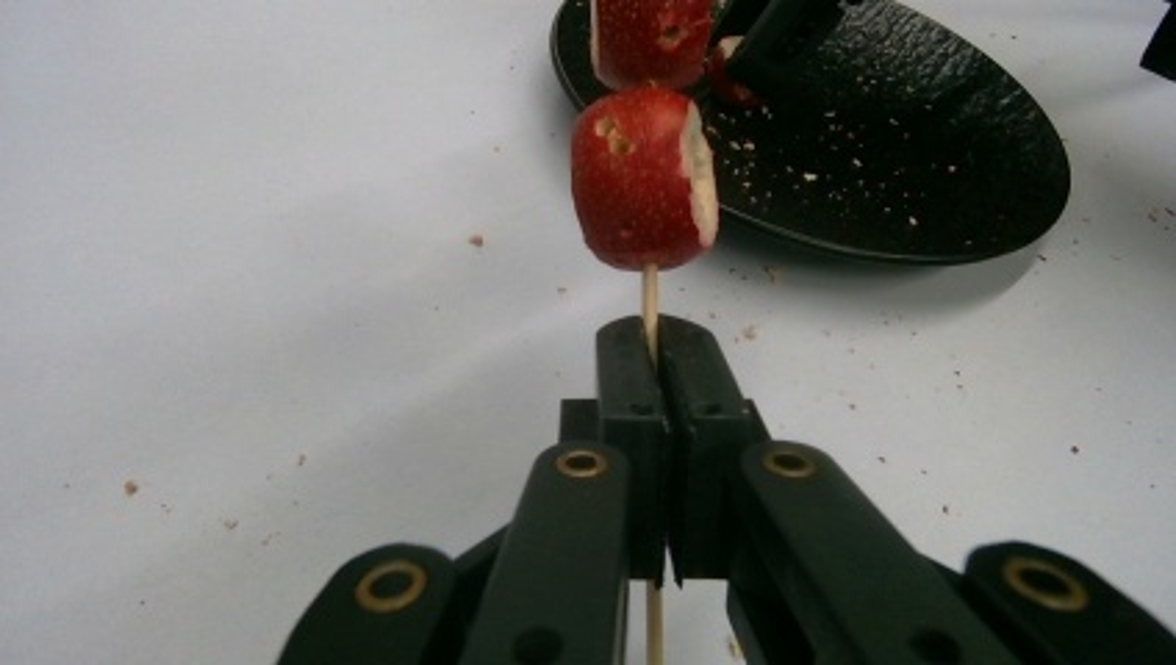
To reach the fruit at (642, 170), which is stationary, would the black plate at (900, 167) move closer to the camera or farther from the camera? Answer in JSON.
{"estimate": "closer"}
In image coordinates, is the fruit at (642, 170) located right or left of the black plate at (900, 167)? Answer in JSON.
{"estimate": "left"}
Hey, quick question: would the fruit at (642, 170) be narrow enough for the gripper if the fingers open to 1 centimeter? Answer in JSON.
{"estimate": false}
